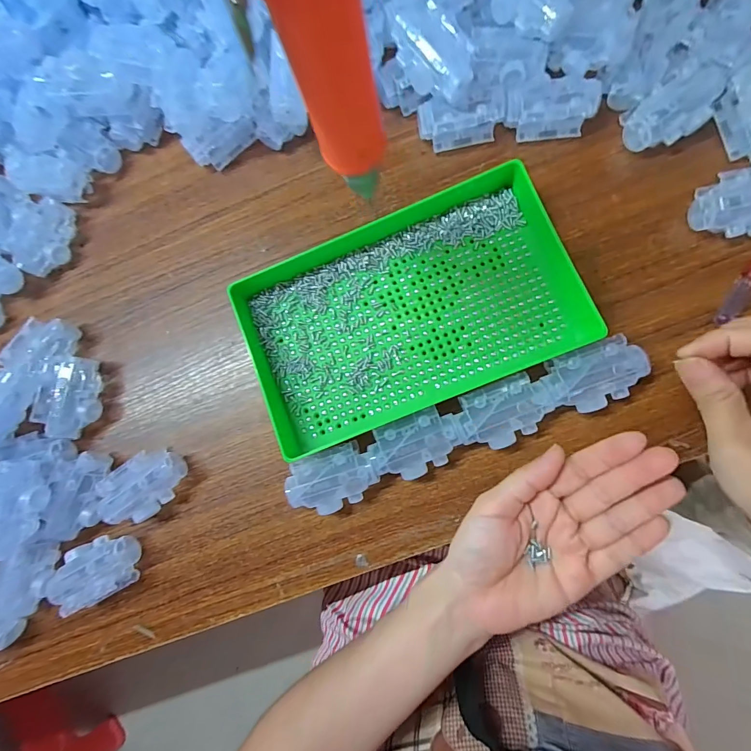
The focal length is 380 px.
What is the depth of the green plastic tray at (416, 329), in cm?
29.1
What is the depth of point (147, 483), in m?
0.296
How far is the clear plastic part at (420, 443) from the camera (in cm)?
28.7
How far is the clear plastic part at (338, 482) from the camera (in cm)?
29.2
